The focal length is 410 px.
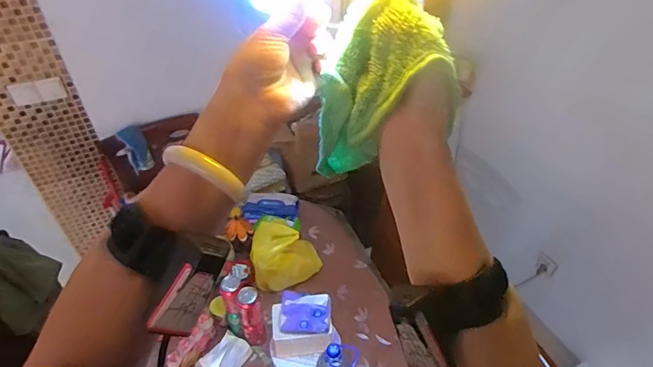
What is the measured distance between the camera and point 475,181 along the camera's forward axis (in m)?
2.217

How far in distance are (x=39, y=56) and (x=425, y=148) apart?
63.27 inches

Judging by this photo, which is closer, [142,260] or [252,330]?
[142,260]

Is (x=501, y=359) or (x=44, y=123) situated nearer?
(x=501, y=359)

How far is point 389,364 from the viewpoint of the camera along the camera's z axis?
1.189 m

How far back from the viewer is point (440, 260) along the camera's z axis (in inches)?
12.13

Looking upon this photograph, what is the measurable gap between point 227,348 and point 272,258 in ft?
0.915

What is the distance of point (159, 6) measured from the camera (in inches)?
70.49

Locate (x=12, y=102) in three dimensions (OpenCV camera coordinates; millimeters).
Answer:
(-1112, -286, 1479)

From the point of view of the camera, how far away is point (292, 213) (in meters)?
1.599

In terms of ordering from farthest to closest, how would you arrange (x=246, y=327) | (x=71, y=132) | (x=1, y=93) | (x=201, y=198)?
(x=71, y=132) → (x=1, y=93) → (x=246, y=327) → (x=201, y=198)

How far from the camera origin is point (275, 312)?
3.779ft

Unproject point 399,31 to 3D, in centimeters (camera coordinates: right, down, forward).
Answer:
(5.2, -10.7, 29.0)

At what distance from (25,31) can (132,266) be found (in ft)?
4.908

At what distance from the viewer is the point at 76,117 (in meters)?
1.613

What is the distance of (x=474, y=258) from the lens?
30.8 cm

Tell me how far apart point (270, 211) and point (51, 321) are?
1.308 meters

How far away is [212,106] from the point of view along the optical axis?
0.298 m

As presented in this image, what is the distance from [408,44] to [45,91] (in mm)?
1622

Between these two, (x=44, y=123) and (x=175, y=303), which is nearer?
(x=175, y=303)

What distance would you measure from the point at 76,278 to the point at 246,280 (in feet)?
3.658

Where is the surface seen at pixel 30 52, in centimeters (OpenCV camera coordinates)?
(-100.3, -44.6, 141.5)

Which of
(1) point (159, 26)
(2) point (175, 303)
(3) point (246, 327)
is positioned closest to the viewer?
(2) point (175, 303)
